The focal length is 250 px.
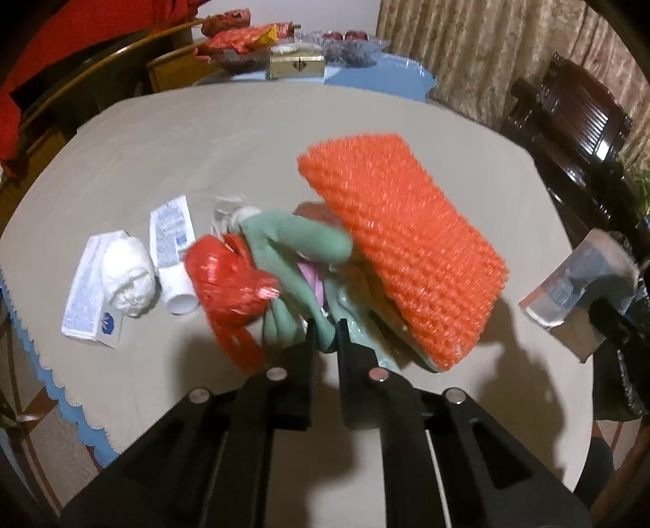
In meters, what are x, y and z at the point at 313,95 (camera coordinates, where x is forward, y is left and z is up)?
(0.371, 0.025, 0.306)

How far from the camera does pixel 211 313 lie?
13.7cm

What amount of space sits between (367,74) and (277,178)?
18.66 inches

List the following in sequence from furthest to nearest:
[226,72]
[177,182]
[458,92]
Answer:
[458,92] → [226,72] → [177,182]

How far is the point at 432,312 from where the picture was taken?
4.65 inches

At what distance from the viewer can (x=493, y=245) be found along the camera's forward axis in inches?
8.71

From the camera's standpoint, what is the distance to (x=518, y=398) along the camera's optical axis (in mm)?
143

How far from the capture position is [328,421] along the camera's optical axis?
140mm

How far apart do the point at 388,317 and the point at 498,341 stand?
0.116 meters

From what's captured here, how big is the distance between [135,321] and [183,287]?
6.6 centimetres

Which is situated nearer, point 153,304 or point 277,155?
point 153,304

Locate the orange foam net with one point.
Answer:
[402,240]

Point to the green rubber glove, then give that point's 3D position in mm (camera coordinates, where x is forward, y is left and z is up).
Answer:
[303,244], at (123, 12, 11)

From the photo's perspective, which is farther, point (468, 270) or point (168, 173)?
point (168, 173)

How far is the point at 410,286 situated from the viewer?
0.398 ft

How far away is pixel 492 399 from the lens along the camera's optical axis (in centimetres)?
14.5

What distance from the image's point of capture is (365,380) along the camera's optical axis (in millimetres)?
79

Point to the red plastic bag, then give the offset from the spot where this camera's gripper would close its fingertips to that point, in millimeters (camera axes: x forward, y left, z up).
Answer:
(228,280), offset (8, 57, 26)

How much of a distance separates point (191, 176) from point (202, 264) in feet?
0.571

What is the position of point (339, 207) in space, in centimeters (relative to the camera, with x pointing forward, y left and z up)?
(12.7, -0.7, 3.1)

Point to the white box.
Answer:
(87, 301)
